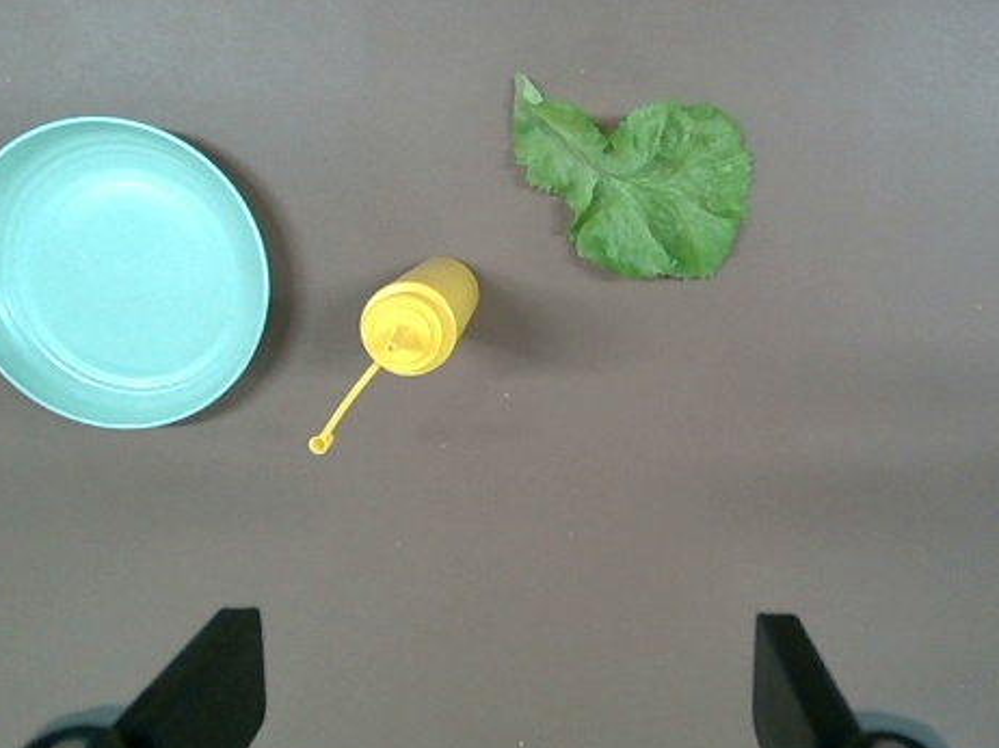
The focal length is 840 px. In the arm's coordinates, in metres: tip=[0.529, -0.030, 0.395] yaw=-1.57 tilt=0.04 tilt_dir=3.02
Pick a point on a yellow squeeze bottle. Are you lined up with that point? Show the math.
Yellow squeeze bottle: at (416, 318)
Going straight down, the gripper lands at: (552, 322)
Error right in the picture ≈ -0.062 m
Error up in the picture ≈ 0.026 m
Picture right, in the arm's axes = (cos(yaw), sin(yaw)) = (cos(-1.57), sin(-1.57)) = (0.001, -1.000)
Picture up, in the arm's axes = (-sin(yaw), cos(yaw)) = (1.000, 0.001)
Move = error right × picture right + error up × picture up = -0.062 × (0.001, -1.000) + 0.026 × (1.000, 0.001) = (0.026, 0.062) m
New position = tip + move = (0.529, -0.030) + (0.026, 0.062) = (0.555, 0.032) m
Distance to move = √(0.026² + 0.062²) = 0.067 m
Lined up (within 0.02 m)? 0.067 ≥ 0.02, so no
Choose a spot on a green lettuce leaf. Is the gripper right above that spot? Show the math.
Green lettuce leaf: at (656, 189)
Going straight down, the gripper lands at: (552, 322)
Error right in the picture ≈ 0.067 m
Error up in the picture ≈ 0.086 m
Picture right, in the arm's axes = (cos(yaw), sin(yaw)) = (cos(-1.57), sin(-1.57)) = (0.001, -1.000)
Picture up, in the arm's axes = (-sin(yaw), cos(yaw)) = (1.000, 0.001)
Move = error right × picture right + error up × picture up = 0.067 × (0.001, -1.000) + 0.086 × (1.000, 0.001) = (0.086, -0.067) m
New position = tip + move = (0.529, -0.030) + (0.086, -0.067) = (0.615, -0.097) m
Distance to move = √(0.086² + (-0.067)²) = 0.109 m
Lined up (within 0.02 m)? 0.109 ≥ 0.02, so no
